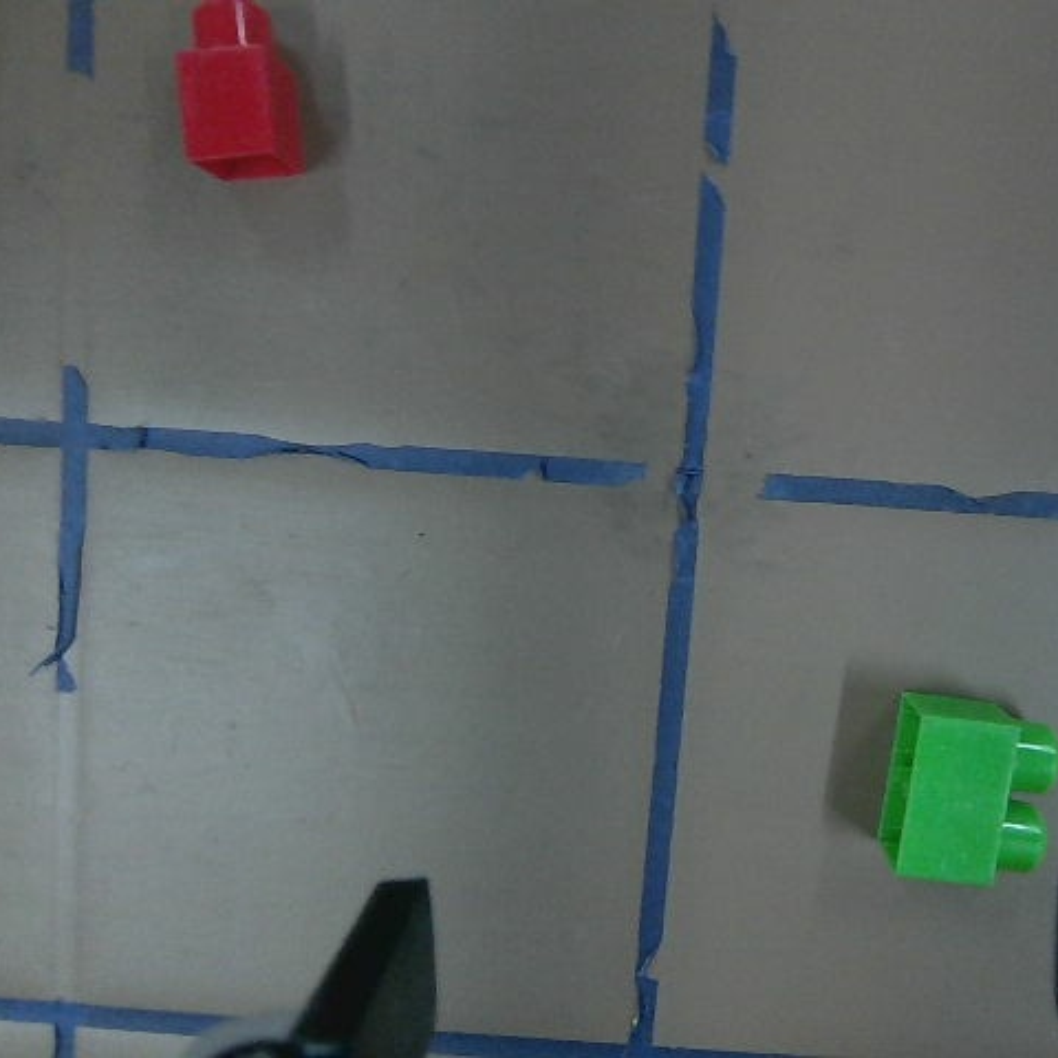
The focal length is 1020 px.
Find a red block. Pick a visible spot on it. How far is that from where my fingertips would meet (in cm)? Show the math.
Where the fingertips would meet: at (741, 905), depth ≈ 16.0 cm
Red block: at (241, 109), depth ≈ 35.0 cm
Forward = object depth − fingertip depth = 35.0 − 16.0 = 19.0 cm
Right of the fingertips ≈ -15.9 cm
Down from the fingertips ≈ -20.3 cm
Total distance = √(forward² + right² + down²) = √(19.0² + (-15.9)² + (-20.3)²) = 32.0 cm
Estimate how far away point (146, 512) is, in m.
0.399
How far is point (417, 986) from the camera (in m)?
0.137
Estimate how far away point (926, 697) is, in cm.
39.5
